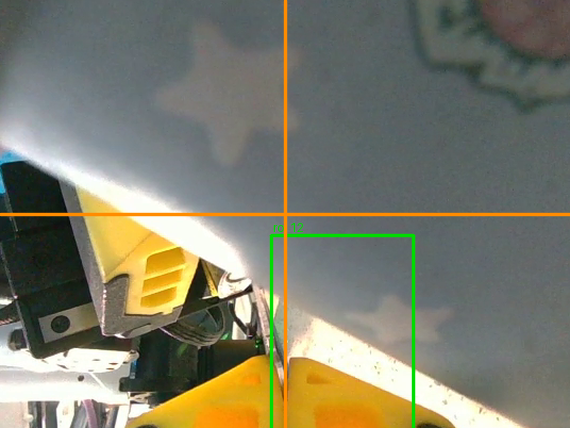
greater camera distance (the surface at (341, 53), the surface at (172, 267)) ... the surface at (172, 267)
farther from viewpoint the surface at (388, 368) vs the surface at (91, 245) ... the surface at (388, 368)
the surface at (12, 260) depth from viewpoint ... 13.6 cm
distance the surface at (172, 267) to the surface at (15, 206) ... 7.4 cm
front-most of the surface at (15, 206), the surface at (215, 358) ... the surface at (15, 206)
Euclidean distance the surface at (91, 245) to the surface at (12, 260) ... 6.0 cm
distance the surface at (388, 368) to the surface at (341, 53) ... 20.3 cm
